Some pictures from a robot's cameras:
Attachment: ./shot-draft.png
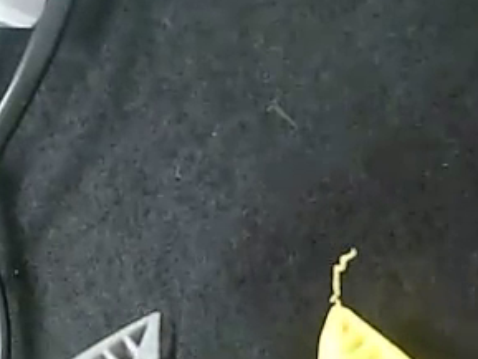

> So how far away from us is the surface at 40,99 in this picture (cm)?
About 16.3 centimetres.
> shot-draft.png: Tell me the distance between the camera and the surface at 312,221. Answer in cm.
I'd say 14.1 centimetres.
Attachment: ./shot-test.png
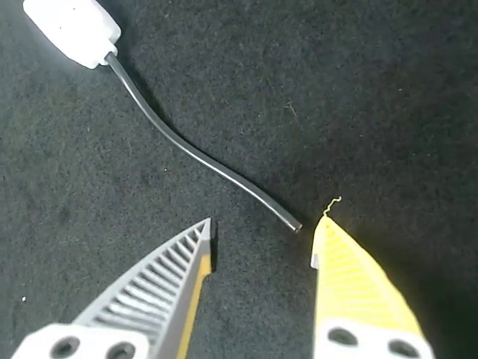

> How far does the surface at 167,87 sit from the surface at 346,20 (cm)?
I get 8.7 centimetres.
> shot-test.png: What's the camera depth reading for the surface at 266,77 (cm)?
15.3 centimetres or so.
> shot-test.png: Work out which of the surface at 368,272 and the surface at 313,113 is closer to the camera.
Looks like the surface at 368,272.
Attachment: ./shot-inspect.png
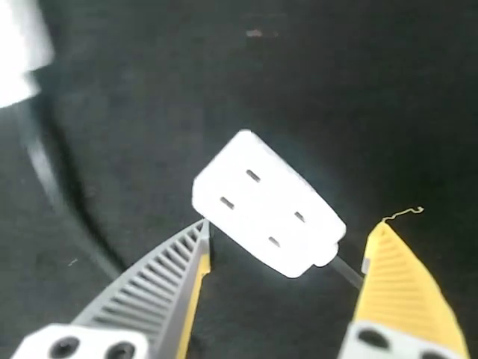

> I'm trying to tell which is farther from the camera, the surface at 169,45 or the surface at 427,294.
The surface at 169,45 is deeper.
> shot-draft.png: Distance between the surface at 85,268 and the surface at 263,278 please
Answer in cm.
Roughly 3.8 centimetres in a straight line.
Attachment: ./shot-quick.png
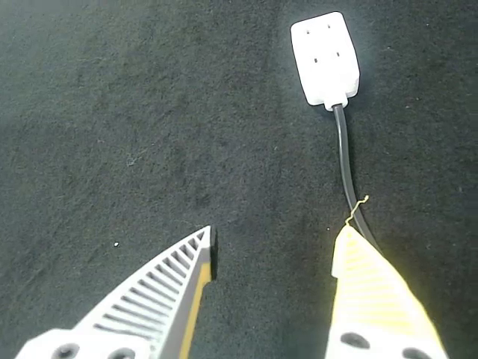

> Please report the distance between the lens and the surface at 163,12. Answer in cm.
It's 26.7 centimetres away.
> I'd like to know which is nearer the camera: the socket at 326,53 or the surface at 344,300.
The surface at 344,300 is the nearer one.
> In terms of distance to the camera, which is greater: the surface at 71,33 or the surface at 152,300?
It's the surface at 71,33.
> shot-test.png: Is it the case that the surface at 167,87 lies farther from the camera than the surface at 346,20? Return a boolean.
true
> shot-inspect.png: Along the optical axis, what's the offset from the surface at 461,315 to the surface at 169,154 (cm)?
Depth difference is -2.6 centimetres.
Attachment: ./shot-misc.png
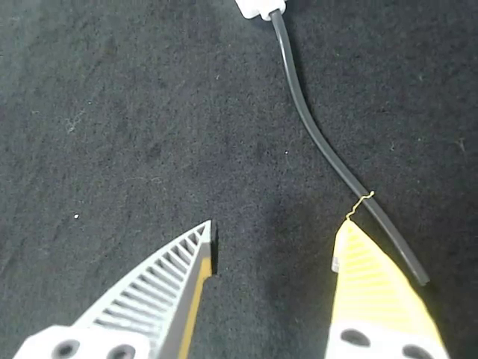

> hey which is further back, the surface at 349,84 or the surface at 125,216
The surface at 125,216 sits farther back.
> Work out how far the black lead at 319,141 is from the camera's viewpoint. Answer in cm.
Somewhere near 15.1 centimetres.
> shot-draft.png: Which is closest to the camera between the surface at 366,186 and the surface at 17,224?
The closer one is the surface at 366,186.
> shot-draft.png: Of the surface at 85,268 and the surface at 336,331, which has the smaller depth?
The surface at 336,331 is the nearer one.
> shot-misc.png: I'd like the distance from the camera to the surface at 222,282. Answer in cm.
I'd estimate 15.5 centimetres.
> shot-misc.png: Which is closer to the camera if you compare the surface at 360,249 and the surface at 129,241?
The surface at 360,249, it seems.
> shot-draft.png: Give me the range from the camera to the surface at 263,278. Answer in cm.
The depth is 14.2 centimetres.
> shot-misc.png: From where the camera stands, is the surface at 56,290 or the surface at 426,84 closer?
Looks like the surface at 426,84.
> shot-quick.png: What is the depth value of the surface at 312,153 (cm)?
18.8 centimetres from the camera.
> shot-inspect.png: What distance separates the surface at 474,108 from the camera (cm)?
It's about 11.9 centimetres away.
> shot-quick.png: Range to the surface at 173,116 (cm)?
Estimated at 22.4 centimetres.
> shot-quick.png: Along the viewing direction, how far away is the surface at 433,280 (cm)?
Estimated at 15.0 centimetres.
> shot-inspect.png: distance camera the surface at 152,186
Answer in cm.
Estimated at 13.0 centimetres.
